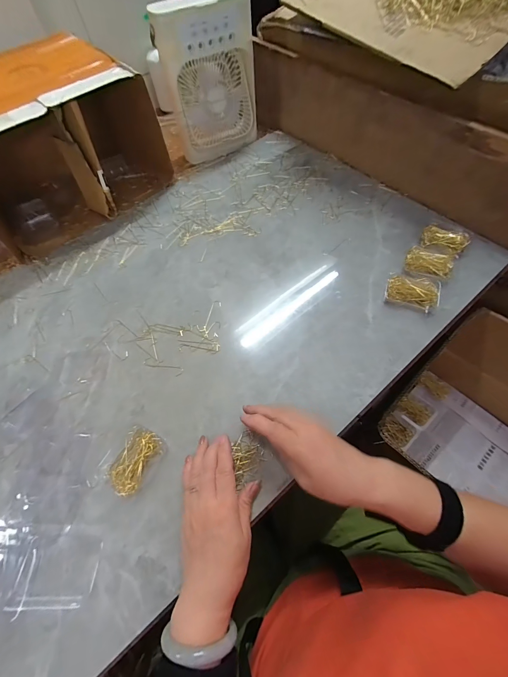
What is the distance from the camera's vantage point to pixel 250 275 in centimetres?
50.7

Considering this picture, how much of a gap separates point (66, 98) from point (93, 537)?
614 millimetres

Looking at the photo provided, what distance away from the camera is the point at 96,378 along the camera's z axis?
429 mm

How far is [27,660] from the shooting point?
0.935 feet

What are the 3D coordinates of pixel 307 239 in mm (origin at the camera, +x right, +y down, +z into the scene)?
(103, -190, 552)

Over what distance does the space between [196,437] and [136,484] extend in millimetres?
86

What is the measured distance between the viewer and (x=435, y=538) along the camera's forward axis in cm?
29.9

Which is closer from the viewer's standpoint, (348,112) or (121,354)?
(121,354)

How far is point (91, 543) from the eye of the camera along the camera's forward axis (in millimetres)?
326

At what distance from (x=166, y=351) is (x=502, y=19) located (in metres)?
0.716

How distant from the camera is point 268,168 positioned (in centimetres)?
66.9

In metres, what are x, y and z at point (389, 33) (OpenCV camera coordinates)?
(0.211, -0.476, 0.449)

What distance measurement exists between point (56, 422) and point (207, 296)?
0.285m

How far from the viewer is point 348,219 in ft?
1.876

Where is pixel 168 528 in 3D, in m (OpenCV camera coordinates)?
(-0.097, 0.218, 0.330)

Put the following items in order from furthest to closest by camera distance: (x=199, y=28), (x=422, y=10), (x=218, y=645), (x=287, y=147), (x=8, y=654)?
1. (x=287, y=147)
2. (x=199, y=28)
3. (x=422, y=10)
4. (x=8, y=654)
5. (x=218, y=645)

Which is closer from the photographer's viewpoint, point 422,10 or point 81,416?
point 81,416

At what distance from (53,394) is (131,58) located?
0.924 m

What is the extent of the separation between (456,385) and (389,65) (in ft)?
2.229

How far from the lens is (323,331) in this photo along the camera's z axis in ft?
1.459

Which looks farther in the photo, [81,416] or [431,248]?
[431,248]

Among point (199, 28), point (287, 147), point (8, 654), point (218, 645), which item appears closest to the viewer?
point (218, 645)

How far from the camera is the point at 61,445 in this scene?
15.09 inches
